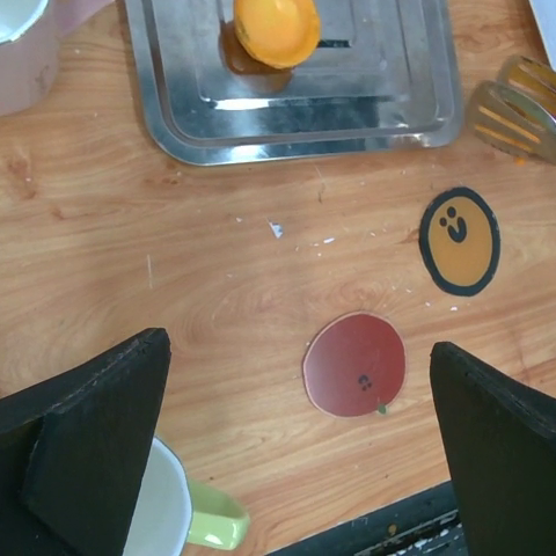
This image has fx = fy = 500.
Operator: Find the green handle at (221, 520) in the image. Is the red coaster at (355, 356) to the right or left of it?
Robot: right
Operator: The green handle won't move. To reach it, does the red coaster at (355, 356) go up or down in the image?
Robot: down
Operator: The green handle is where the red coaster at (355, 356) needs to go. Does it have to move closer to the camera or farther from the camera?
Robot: closer
